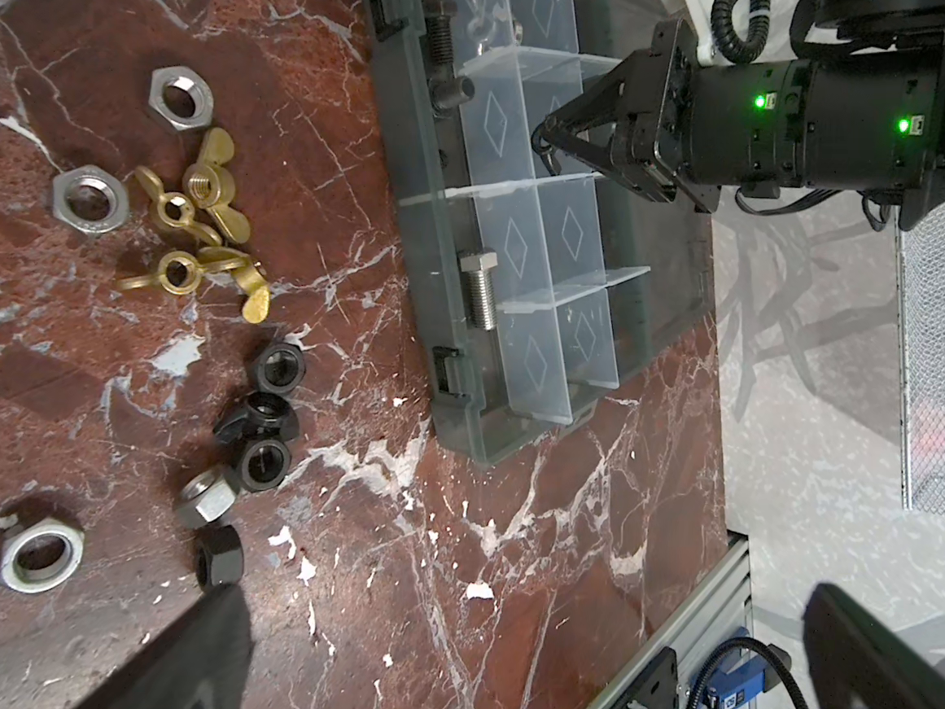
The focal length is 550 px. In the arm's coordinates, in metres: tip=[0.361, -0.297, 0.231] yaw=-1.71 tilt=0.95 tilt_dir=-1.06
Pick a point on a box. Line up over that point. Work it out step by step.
Box: pixel (420, 276)
Going straight down, the gripper lands at: (152, 450)
Offset right in the image ≈ 0.124 m
Offset up in the image ≈ 0.078 m
Image right, in the arm's axes = (cos(yaw), sin(yaw)) = (cos(-1.71), sin(-1.71)) = (-0.139, -0.990)
Image up, in the arm's axes = (-sin(yaw), cos(yaw)) = (0.990, -0.139)
Move = offset right × image right + offset up × image up = 0.124 × (-0.139, -0.990) + 0.078 × (0.990, -0.139) = (0.060, -0.134) m
Target = tip + move = (0.361, -0.297) + (0.060, -0.134) = (0.421, -0.431) m
Length of the move = √(0.060² + (-0.134)²) = 0.147 m
Lined up already (within 0.02 m)? 0.147 ≥ 0.02, so no
